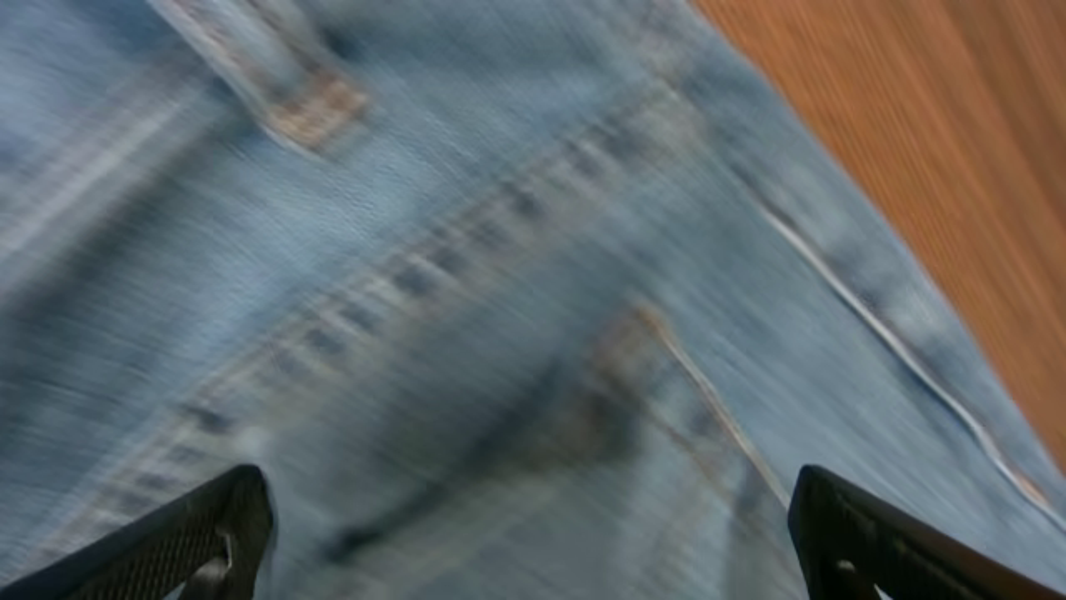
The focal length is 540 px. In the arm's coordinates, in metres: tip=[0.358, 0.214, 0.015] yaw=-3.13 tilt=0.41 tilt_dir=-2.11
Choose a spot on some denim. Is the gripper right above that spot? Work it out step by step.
Denim: at (450, 257)
Where the gripper would land: (500, 432)
Gap right in the image ≈ -0.012 m
Gap up in the image ≈ 0.040 m
Image right, in the arm's axes = (cos(yaw), sin(yaw)) = (cos(-3.13), sin(-3.13)) = (-1.000, -0.012)
Image up, in the arm's axes = (-sin(yaw), cos(yaw)) = (0.012, -1.000)
Move = gap right · image right + gap up · image up = -0.012 · (-1.000, -0.012) + 0.040 · (0.012, -1.000) = (0.012, -0.040) m
Target = tip + move = (0.358, 0.214) + (0.012, -0.040) = (0.370, 0.174) m
Distance to move = √(0.012² + (-0.040)²) = 0.042 m
Lined up (within 0.02 m)? 0.042 ≥ 0.02, so no
